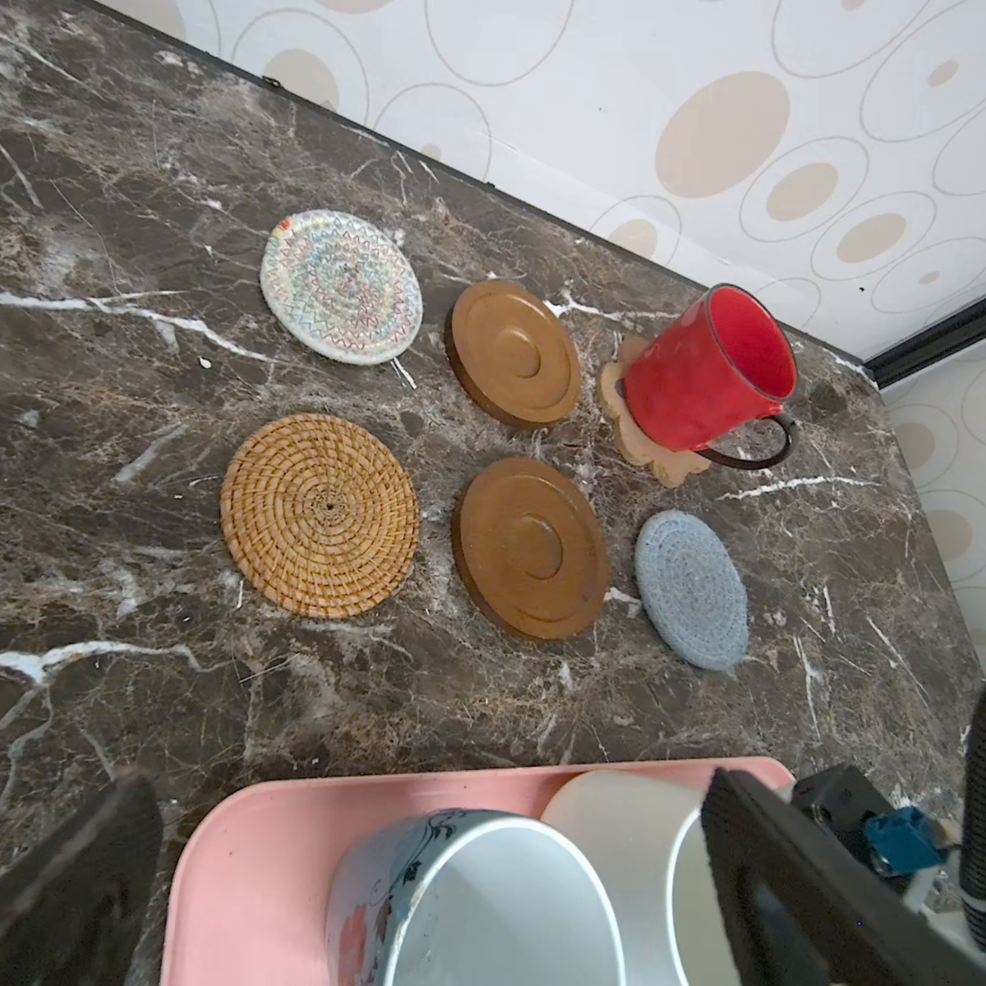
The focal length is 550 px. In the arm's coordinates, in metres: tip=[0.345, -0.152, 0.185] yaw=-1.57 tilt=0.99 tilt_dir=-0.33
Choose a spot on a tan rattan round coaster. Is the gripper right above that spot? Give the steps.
Tan rattan round coaster: pixel (320, 518)
Where the gripper would land: (247, 795)
Error right in the picture: about 0.022 m
Error up in the picture: about 0.120 m
Picture right, in the arm's axes = (cos(yaw), sin(yaw)) = (cos(-1.57), sin(-1.57)) = (0.001, -1.000)
Picture up, in the arm's axes = (-sin(yaw), cos(yaw)) = (1.000, 0.001)
Move = error right * picture right + error up * picture up = 0.022 * (0.001, -1.000) + 0.120 * (1.000, 0.001) = (0.120, -0.022) m
New position = tip + move = (0.345, -0.152) + (0.120, -0.022) = (0.465, -0.174) m
Length of the move = sqrt(0.120^2 + (-0.022)^2) = 0.122 m
Lined up (within 0.02 m)? 0.122 >= 0.02, so no
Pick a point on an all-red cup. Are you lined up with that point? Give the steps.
All-red cup: pixel (715, 378)
Where the gripper would land: (247, 795)
Error right in the picture: about 0.258 m
Error up in the picture: about 0.228 m
Picture right, in the arm's axes = (cos(yaw), sin(yaw)) = (cos(-1.57), sin(-1.57)) = (0.001, -1.000)
Picture up, in the arm's axes = (-sin(yaw), cos(yaw)) = (1.000, 0.001)
Move = error right * picture right + error up * picture up = 0.258 * (0.001, -1.000) + 0.228 * (1.000, 0.001) = (0.228, -0.258) m
New position = tip + move = (0.345, -0.152) + (0.228, -0.258) = (0.573, -0.410) m
Length of the move = sqrt(0.228^2 + (-0.258)^2) = 0.344 m
Lined up (within 0.02 m)? 0.344 >= 0.02, so no
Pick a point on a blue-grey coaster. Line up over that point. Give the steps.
Blue-grey coaster: pixel (688, 580)
Where the gripper would land: (247, 795)
Error right in the picture: about 0.290 m
Error up in the picture: about 0.124 m
Picture right, in the arm's axes = (cos(yaw), sin(yaw)) = (cos(-1.57), sin(-1.57)) = (0.001, -1.000)
Picture up, in the arm's axes = (-sin(yaw), cos(yaw)) = (1.000, 0.001)
Move = error right * picture right + error up * picture up = 0.290 * (0.001, -1.000) + 0.124 * (1.000, 0.001) = (0.124, -0.290) m
New position = tip + move = (0.345, -0.152) + (0.124, -0.290) = (0.469, -0.442) m
Length of the move = sqrt(0.124^2 + (-0.290)^2) = 0.315 m
Lined up before the move (within 0.02 m)? 0.315 >= 0.02, so no
